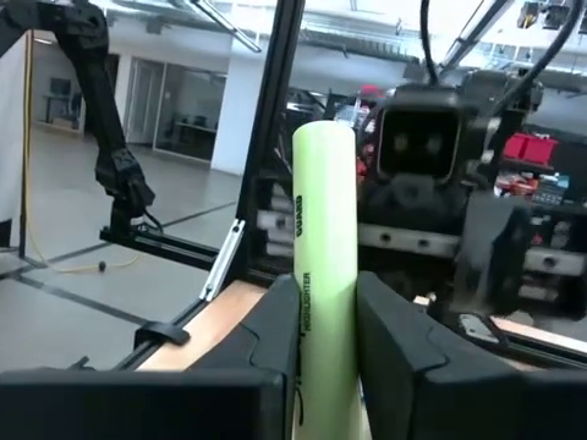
The scene depth at the spot at pixel [29, 72] is 2.14 m.
The distance between the camera and the spot at pixel [521, 215] comes out to 0.19 m.
The real-world distance between the spot at pixel [29, 72] and the spot at pixel [464, 141] is approximately 2.59 m.
